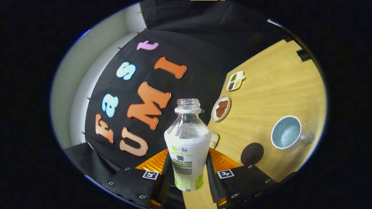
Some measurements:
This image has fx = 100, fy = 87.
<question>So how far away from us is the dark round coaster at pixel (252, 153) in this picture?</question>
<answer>Estimated at 217 mm.</answer>
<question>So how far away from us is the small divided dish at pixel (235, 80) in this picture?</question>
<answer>Estimated at 542 mm.</answer>
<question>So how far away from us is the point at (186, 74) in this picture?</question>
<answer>Estimated at 757 mm.</answer>
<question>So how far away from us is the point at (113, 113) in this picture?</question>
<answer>Estimated at 678 mm.</answer>
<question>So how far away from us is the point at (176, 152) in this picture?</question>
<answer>Estimated at 98 mm.</answer>
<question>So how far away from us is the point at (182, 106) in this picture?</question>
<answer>Estimated at 107 mm.</answer>
